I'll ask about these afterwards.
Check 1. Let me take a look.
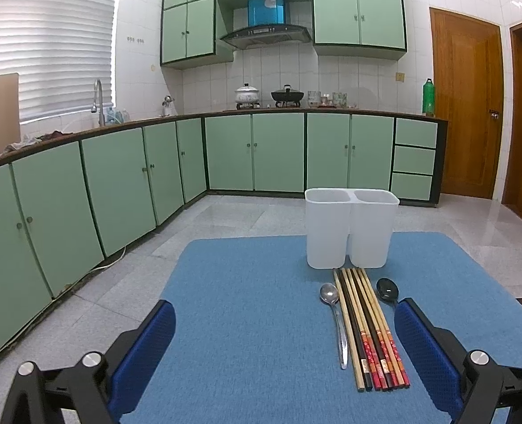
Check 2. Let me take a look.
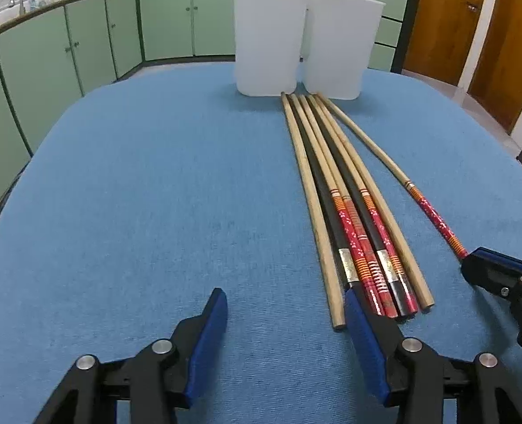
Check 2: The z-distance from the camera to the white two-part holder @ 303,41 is 0.22 m.
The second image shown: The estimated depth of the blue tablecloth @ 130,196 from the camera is 0.18 m.
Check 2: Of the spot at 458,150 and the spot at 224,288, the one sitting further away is the spot at 458,150.
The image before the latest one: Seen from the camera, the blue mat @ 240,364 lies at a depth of 0.28 m.
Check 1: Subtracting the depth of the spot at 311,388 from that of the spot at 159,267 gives 1.13 m.
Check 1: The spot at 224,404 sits 0.22 m from the camera.
